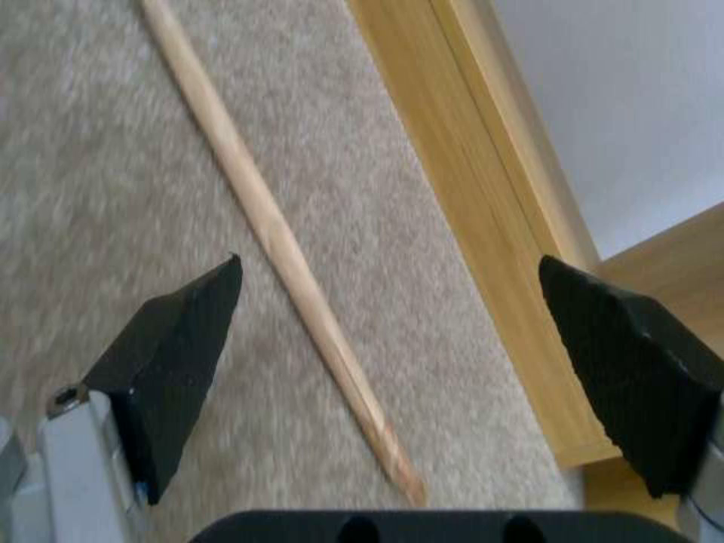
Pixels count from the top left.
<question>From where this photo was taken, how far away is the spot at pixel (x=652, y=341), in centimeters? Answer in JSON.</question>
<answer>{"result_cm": 8.4}</answer>
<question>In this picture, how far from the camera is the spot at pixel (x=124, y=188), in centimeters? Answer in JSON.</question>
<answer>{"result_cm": 17.3}</answer>
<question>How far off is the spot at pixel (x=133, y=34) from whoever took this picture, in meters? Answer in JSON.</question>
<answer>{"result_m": 0.201}</answer>
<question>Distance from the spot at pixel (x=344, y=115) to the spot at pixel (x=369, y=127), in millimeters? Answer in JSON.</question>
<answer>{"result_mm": 35}</answer>
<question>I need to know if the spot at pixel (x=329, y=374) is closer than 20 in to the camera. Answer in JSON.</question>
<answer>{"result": true}</answer>
